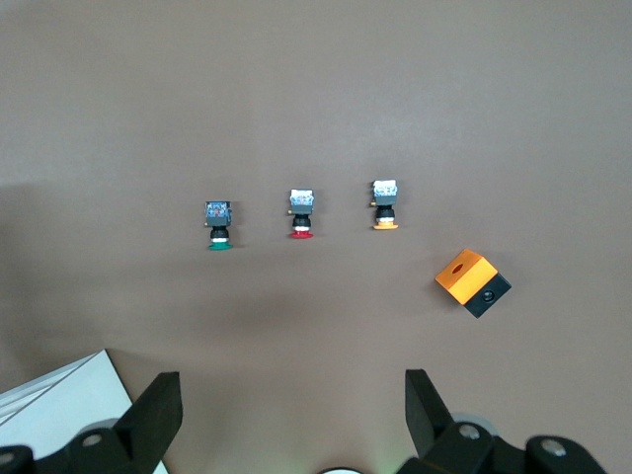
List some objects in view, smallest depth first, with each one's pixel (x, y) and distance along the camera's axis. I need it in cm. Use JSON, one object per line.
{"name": "orange and black block", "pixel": [470, 278], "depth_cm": 56.6}
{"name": "small toy figure", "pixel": [384, 192], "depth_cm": 59.8}
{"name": "small toy figure", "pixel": [301, 200], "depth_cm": 60.6}
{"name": "small toy figure", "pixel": [218, 214], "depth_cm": 60.9}

